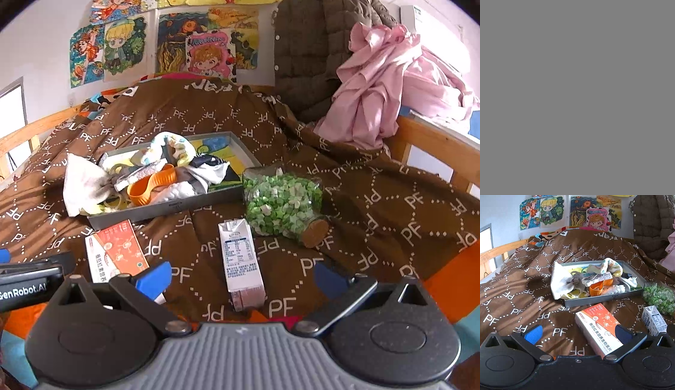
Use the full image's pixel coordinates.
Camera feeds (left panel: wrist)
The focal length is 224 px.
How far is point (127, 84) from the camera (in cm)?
94.9
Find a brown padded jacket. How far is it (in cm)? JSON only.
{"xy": [309, 57], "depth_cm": 64.0}
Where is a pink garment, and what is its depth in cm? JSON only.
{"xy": [384, 84], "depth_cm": 37.1}
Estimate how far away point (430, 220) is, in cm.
21.5
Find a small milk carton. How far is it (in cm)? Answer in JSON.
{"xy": [242, 261], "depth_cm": 25.4}
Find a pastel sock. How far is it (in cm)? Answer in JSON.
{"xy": [186, 149], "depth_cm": 38.0}
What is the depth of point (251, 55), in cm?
95.0
